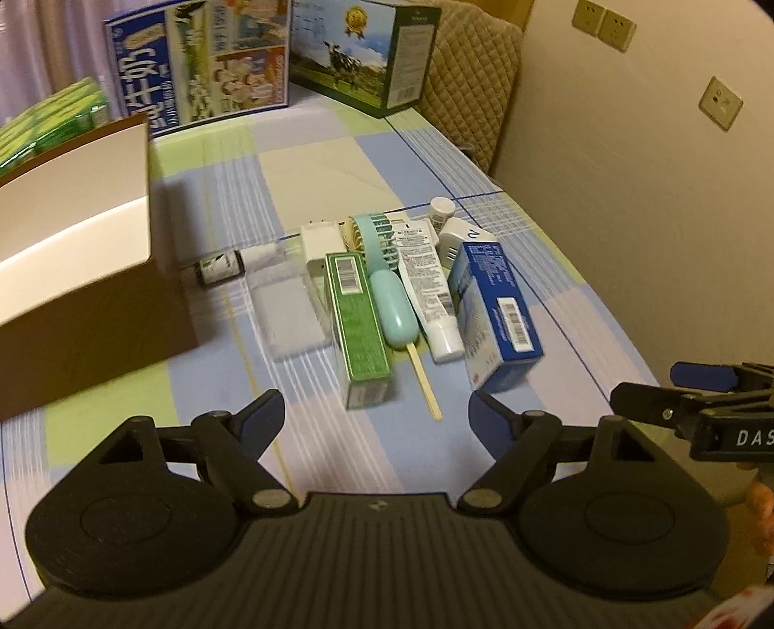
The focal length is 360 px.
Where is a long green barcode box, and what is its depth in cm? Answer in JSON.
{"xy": [364, 370], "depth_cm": 24.0}
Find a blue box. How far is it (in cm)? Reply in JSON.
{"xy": [498, 330], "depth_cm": 26.1}
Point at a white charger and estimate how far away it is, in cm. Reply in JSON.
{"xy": [455, 232], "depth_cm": 34.5}
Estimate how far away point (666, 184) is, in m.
0.590
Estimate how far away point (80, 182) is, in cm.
30.4
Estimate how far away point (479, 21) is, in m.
0.619
